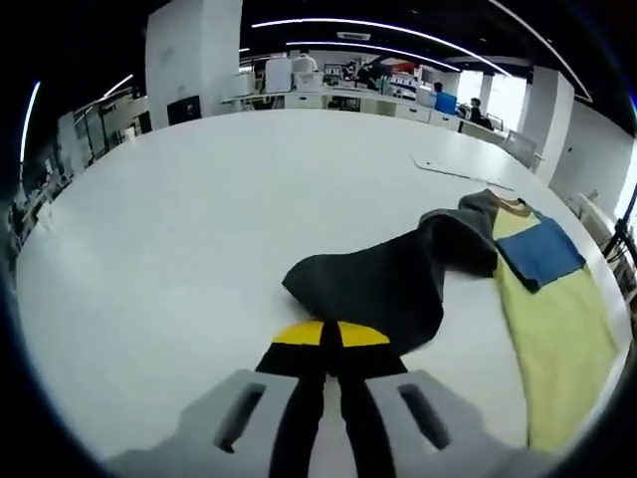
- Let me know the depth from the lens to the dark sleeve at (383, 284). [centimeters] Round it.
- The dark sleeve at (383, 284) sits about 15 cm away.
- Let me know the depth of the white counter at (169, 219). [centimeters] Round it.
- The white counter at (169, 219) sits about 23 cm away.
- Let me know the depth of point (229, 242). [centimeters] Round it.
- Point (229, 242) sits about 21 cm away.
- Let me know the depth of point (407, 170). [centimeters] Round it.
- Point (407, 170) sits about 37 cm away.
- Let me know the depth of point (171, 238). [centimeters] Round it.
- Point (171, 238) sits about 21 cm away.
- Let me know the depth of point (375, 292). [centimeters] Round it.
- Point (375, 292) sits about 14 cm away.
